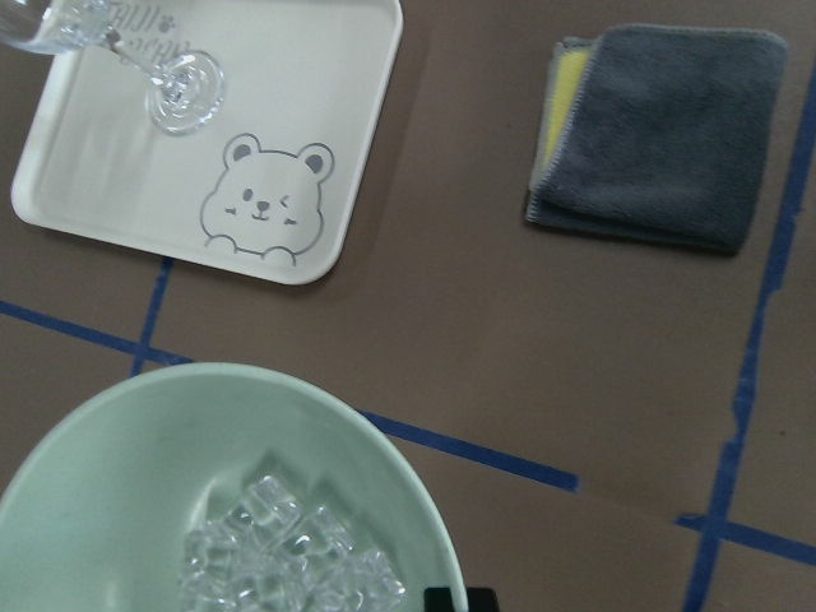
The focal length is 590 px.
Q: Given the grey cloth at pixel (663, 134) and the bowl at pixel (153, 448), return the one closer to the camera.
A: bowl
